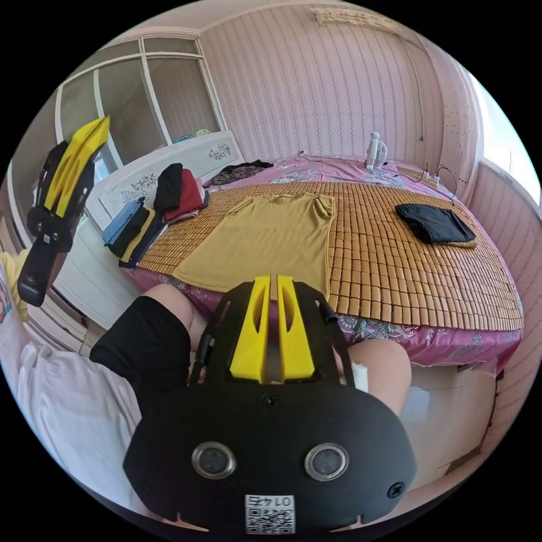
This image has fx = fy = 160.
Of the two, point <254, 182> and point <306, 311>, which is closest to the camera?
Point <306, 311>
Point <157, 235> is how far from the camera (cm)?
82.8 cm
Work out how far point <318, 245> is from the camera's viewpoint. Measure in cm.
48.2 cm
